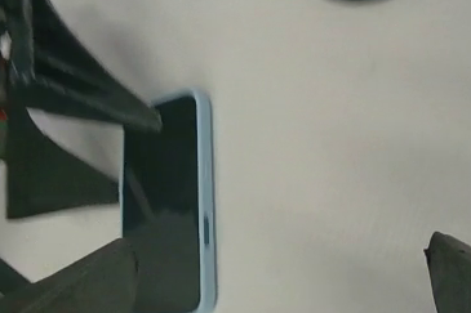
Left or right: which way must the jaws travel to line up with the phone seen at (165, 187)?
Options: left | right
left
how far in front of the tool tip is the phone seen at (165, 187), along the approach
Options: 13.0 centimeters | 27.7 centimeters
13.0 centimeters
